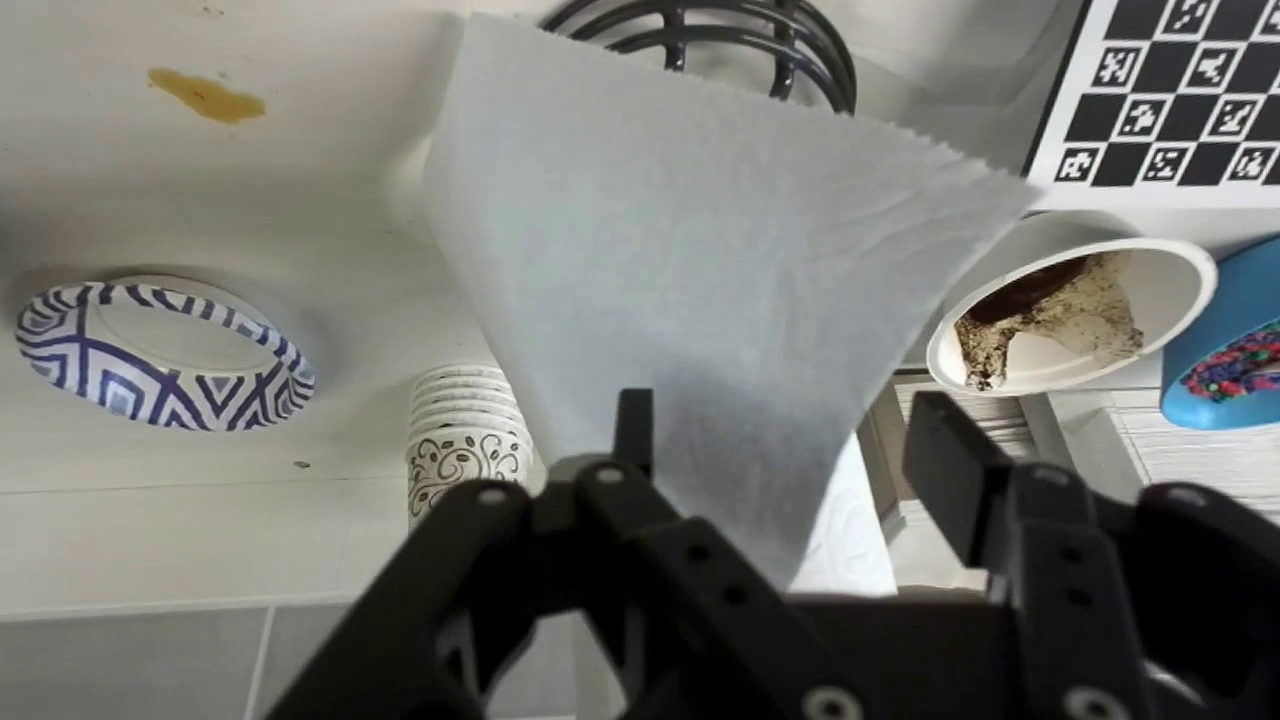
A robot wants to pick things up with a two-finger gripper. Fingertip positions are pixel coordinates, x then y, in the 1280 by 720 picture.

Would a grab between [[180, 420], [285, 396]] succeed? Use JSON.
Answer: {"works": false, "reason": "finger_hits_object"}

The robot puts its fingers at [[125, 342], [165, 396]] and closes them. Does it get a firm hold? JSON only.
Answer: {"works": false, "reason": "slips"}

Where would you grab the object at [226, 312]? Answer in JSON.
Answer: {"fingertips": [[11, 285], [152, 322]]}

